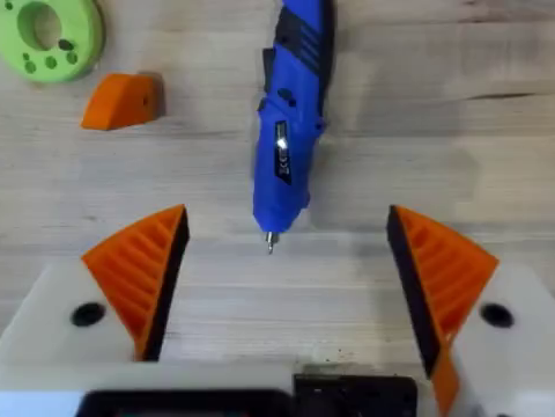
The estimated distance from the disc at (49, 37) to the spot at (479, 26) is 0.362 meters.
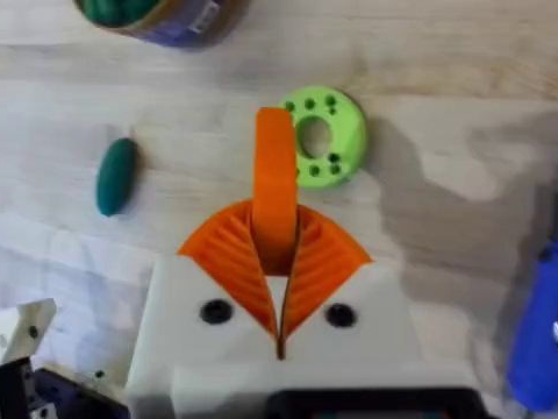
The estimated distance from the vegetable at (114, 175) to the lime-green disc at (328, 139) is 0.239 meters.
